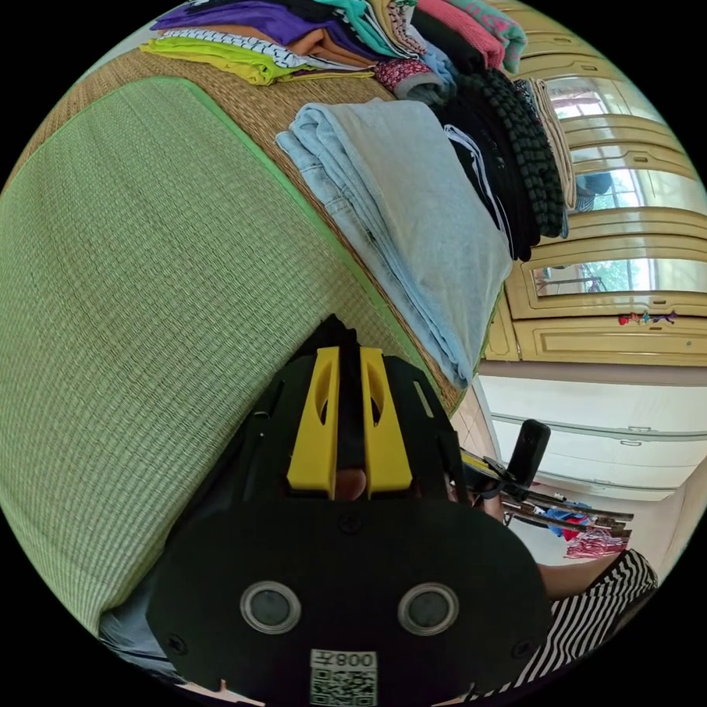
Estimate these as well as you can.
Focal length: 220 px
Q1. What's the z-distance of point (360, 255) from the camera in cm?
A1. The picture puts point (360, 255) at a depth of 24.7 cm.

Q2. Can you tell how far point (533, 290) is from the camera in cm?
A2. The estimated depth of point (533, 290) from the camera is 94.8 cm.

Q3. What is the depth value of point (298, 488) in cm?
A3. Looking through the camera, point (298, 488) is about 6.1 cm away.

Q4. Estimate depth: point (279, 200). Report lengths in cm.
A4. Point (279, 200) lies at roughly 19.2 cm from the camera.

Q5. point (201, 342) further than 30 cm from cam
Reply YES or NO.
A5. NO.

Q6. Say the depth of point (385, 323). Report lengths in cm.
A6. The camera is separated from point (385, 323) by 27.5 cm.

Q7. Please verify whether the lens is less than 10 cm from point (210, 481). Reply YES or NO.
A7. NO.

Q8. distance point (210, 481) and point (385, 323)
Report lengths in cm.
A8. Measured point to point, point (210, 481) and point (385, 323) are 25.8 cm apart.

